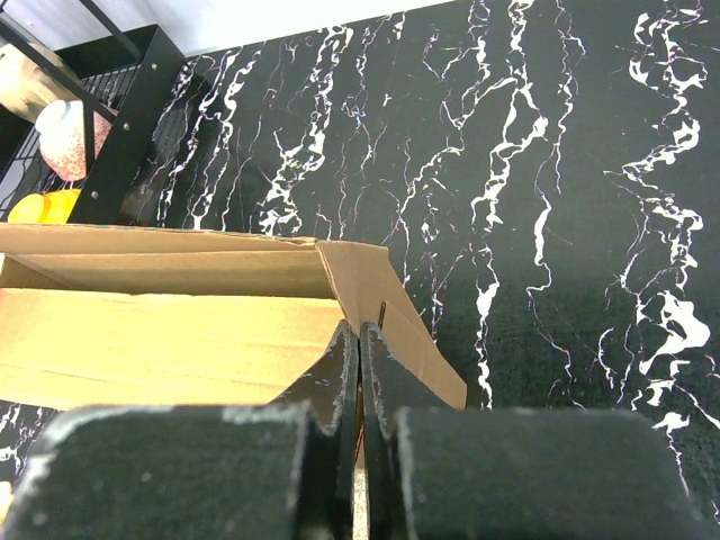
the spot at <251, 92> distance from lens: 54.6 cm
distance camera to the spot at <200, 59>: 62.1 cm
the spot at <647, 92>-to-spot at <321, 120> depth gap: 12.7 cm
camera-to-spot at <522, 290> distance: 32.7 cm
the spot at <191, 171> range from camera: 52.7 cm
